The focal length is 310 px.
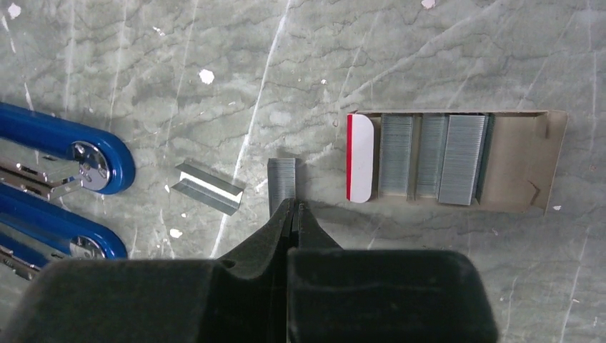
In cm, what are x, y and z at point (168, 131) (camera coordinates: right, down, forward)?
(-7.2, -2.0, 15.9)

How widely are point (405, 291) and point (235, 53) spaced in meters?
0.130

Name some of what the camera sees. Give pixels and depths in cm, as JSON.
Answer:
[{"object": "grey cardboard tray", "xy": [529, 153], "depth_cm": 11.7}]

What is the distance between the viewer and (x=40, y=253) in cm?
18.4

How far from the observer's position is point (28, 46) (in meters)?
0.164

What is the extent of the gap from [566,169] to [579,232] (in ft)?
0.093

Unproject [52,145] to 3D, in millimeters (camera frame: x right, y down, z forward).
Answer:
(-141, -14, 169)

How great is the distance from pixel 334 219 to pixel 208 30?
4.09 inches

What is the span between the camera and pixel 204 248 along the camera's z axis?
0.591ft

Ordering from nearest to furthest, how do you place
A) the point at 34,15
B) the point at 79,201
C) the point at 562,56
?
the point at 562,56 < the point at 34,15 < the point at 79,201

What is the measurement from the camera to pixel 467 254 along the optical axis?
140mm

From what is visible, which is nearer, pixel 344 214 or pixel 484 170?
pixel 484 170

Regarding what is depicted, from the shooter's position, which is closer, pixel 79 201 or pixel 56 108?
pixel 56 108

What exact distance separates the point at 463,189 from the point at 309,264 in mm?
109

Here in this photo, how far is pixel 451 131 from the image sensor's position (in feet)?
0.383

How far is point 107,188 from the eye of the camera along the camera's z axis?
17.3 centimetres

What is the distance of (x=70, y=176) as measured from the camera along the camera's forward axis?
0.152 meters

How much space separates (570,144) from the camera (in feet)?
0.377
